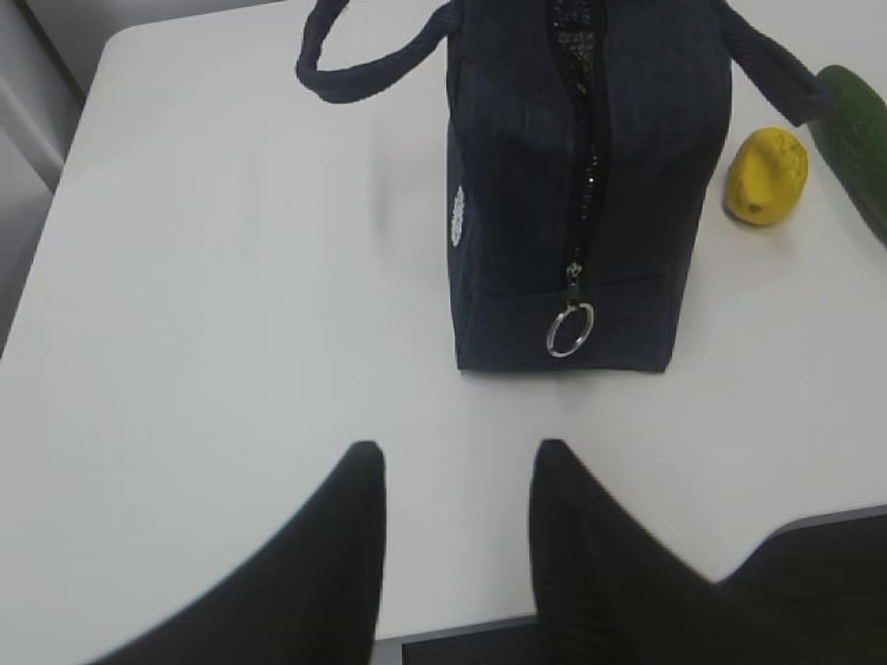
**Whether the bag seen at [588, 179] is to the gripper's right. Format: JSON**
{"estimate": true}

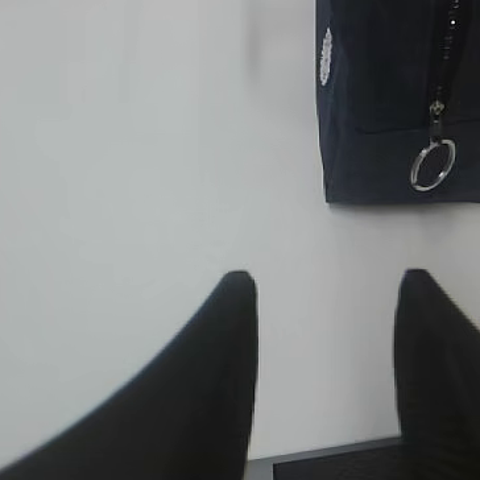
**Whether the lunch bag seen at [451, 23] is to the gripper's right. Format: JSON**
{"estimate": true}

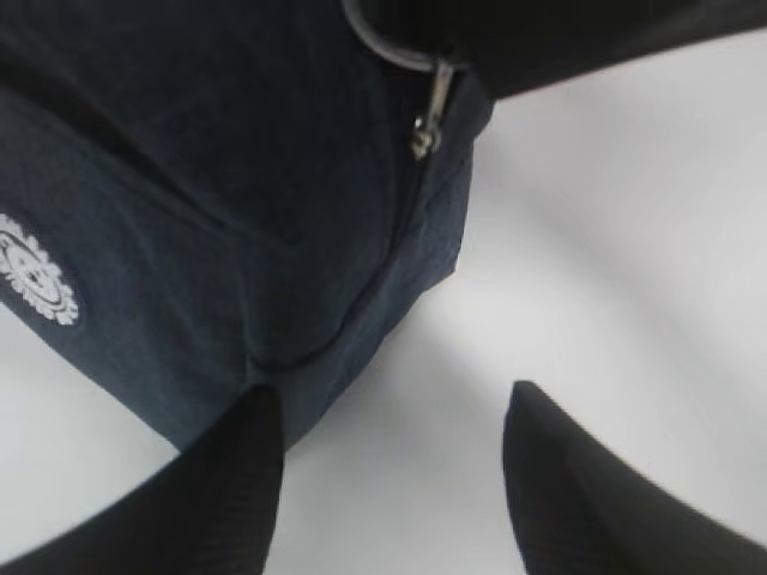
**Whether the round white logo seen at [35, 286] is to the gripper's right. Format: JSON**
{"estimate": false}

